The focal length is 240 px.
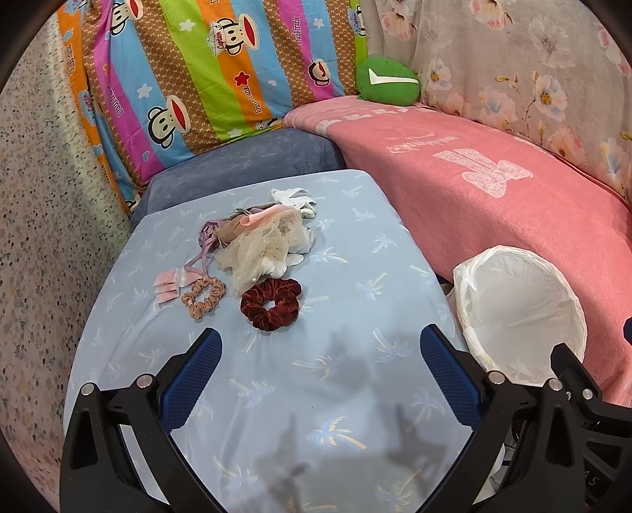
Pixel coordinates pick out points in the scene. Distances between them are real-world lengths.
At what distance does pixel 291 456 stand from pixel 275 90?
1.200 m

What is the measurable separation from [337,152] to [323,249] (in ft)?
1.904

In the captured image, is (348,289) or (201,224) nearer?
(348,289)

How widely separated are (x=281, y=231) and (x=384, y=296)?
167 millimetres

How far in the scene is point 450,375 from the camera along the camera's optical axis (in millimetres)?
78

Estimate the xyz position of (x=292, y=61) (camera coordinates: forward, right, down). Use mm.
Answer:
(822, -132, -883)

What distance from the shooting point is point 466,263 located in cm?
31.0

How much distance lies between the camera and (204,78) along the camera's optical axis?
26.79 inches

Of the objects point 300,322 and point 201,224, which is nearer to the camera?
point 300,322

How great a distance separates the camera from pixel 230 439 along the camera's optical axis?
0.191 m

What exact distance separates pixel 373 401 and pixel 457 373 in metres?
0.177

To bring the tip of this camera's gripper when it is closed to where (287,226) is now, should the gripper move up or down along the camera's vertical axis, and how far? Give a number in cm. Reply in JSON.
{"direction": "up", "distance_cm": 8.0}

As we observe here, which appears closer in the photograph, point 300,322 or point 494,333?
point 300,322

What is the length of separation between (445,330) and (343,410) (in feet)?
0.502

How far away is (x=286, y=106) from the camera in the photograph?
3.250ft

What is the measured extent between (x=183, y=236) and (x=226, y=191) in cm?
18.0

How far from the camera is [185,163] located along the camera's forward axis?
86.7cm

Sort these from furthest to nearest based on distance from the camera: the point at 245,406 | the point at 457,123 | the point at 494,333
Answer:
the point at 457,123, the point at 494,333, the point at 245,406

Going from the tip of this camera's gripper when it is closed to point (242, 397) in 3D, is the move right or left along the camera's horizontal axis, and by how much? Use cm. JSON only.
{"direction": "left", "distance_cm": 8.8}

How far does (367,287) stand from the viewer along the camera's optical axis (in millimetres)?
323

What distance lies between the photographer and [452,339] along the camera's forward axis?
0.818 feet

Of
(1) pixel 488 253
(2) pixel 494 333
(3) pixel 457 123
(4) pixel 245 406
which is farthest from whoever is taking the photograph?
(3) pixel 457 123

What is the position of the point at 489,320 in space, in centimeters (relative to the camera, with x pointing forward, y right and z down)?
(41.2, 35.4, 13.1)

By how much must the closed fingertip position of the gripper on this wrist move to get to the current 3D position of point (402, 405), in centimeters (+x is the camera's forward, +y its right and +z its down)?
(7.7, 8.4, 11.7)

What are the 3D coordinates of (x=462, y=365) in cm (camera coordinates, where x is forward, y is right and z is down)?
(7.4, 5.3, 4.0)

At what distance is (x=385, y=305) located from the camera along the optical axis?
30.0 centimetres

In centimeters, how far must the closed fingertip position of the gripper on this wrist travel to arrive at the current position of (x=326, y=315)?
17.4
